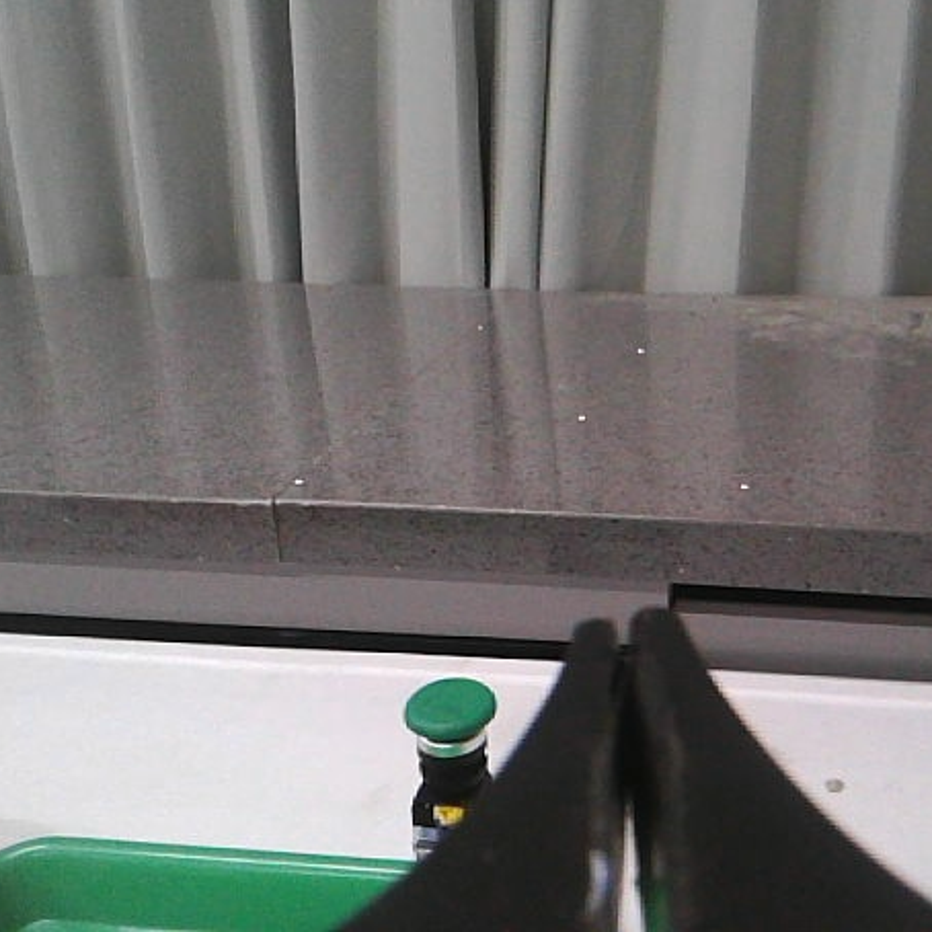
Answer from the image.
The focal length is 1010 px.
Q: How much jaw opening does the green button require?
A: Somewhere near 37 millimetres.
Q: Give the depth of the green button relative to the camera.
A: 419 millimetres, roughly.
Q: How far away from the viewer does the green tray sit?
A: The green tray sits about 412 millimetres away.
